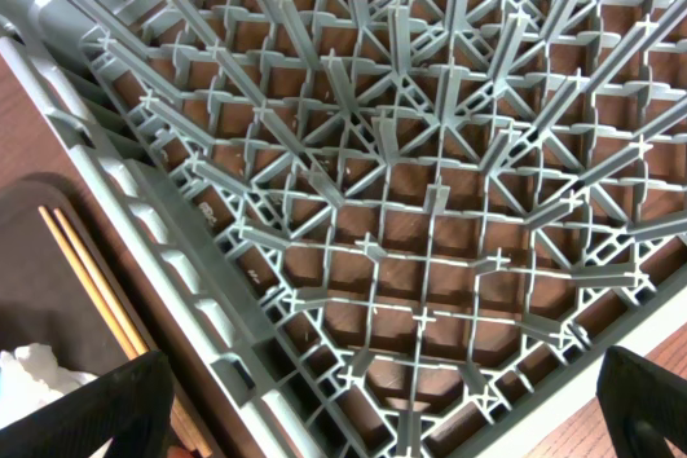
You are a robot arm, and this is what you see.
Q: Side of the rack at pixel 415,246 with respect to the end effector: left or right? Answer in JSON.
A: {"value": "right"}
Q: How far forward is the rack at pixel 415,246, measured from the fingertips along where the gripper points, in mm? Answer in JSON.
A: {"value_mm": 221}
